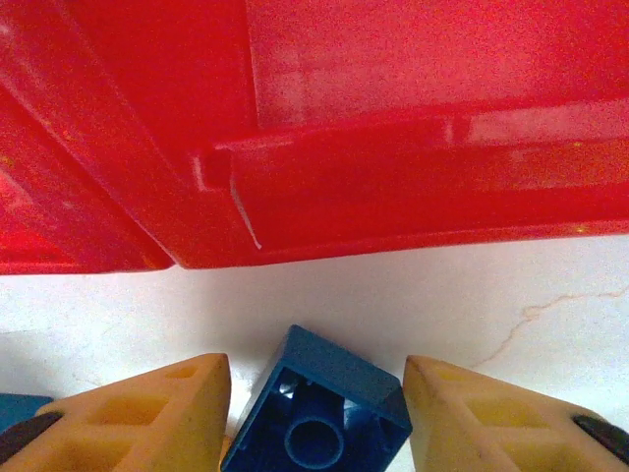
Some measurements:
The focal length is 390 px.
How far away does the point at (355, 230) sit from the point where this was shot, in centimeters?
Approx. 6.0 centimeters
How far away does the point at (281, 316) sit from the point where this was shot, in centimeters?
Approx. 10.2 centimeters
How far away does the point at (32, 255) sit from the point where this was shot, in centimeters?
Approx. 6.6 centimeters
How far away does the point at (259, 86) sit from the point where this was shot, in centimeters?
Approx. 9.1 centimeters
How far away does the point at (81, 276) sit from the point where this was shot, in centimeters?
Approx. 10.5 centimeters
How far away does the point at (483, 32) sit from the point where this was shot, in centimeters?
Approx. 8.4 centimeters
